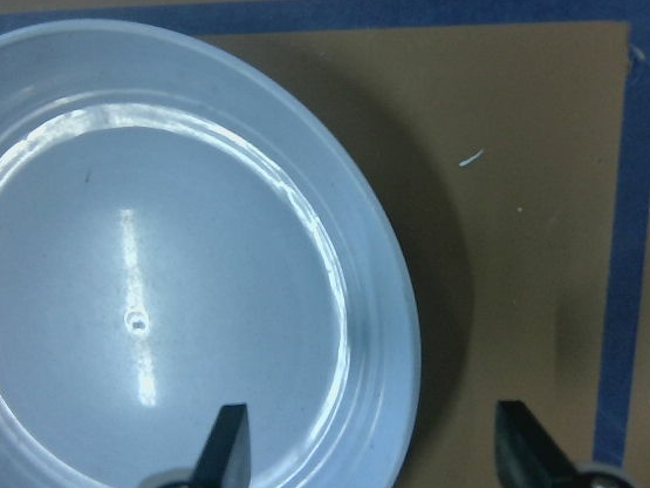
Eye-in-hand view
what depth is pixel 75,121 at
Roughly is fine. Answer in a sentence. In this image, the depth of pixel 75,121 is roughly 18 centimetres.
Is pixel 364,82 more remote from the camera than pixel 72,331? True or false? false
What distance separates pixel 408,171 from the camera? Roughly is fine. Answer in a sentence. The estimated depth of pixel 408,171 from the camera is 17 centimetres.
